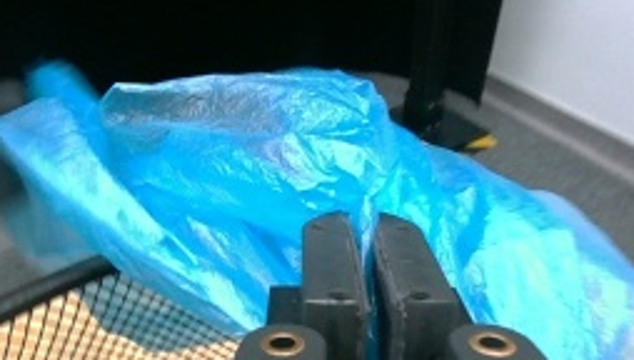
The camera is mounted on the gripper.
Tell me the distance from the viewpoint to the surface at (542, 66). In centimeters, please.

163.3cm.

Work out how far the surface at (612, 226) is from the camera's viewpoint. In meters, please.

1.342m.

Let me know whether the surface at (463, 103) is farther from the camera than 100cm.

Yes.

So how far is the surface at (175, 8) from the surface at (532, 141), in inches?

42.4in.

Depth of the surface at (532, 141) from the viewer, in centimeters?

164.7cm.

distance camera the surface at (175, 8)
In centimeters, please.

134.8cm.

